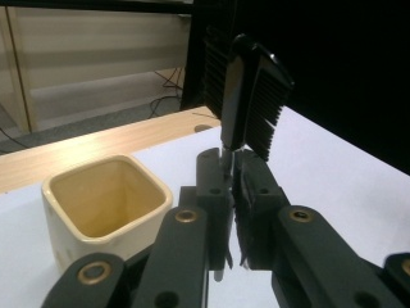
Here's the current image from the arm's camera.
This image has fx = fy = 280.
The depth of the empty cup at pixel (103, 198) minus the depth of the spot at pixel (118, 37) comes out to -47.4 in.
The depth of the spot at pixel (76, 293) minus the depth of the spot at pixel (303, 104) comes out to -48.0 in.
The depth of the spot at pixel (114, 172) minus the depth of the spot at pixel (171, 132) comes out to -10.7 in.
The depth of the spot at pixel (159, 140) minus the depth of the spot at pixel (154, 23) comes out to -42.0 in.
